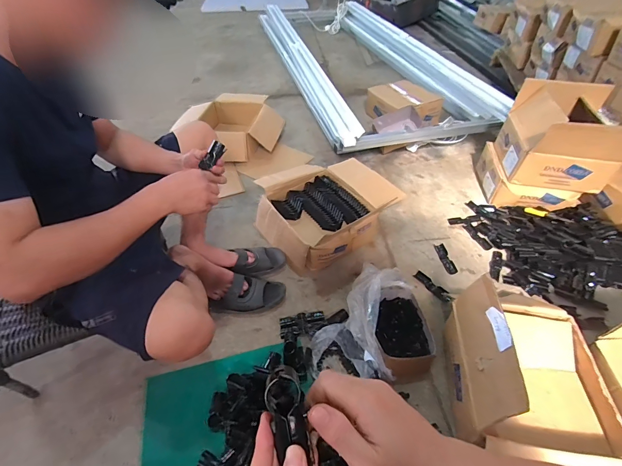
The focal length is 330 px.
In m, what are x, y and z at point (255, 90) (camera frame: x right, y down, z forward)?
(-0.360, -0.921, 2.128)

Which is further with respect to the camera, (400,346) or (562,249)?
(562,249)

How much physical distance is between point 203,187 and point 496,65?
7.226ft

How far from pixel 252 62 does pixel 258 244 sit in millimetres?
1810

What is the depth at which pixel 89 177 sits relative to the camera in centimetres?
70.6

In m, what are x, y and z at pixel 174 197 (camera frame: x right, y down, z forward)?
(-0.267, -0.070, 0.641)

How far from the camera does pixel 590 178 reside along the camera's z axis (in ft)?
3.629

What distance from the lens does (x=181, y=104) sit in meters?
2.077

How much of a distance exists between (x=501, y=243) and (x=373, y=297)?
549mm

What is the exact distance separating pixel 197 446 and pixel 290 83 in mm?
2027

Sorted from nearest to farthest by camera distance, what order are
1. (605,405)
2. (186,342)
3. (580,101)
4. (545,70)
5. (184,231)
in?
1. (186,342)
2. (605,405)
3. (184,231)
4. (580,101)
5. (545,70)

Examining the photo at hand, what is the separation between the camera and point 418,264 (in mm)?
1054

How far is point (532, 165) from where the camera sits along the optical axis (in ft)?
3.618

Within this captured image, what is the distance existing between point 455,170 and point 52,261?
1.457 metres

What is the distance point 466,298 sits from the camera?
2.584 feet

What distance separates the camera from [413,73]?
207.4 cm

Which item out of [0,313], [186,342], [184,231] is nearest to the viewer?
[186,342]

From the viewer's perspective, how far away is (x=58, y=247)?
0.514 metres

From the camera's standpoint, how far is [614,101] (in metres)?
1.228

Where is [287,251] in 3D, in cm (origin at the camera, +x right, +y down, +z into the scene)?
(-7.7, 6.1, 106.0)

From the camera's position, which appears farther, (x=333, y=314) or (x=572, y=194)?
(x=572, y=194)

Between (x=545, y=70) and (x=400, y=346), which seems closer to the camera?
(x=400, y=346)

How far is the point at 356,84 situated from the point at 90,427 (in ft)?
7.104
